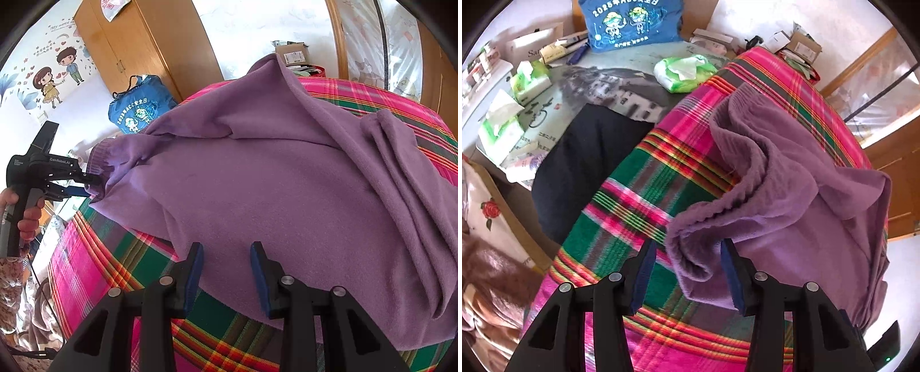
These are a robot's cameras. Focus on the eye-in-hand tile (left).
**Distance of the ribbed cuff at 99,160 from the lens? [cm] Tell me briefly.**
Depth: 23.7 cm.

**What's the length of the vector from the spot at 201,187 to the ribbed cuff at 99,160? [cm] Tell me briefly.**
About 20.7 cm.

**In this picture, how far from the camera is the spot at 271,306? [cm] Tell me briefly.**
About 6.4 cm.

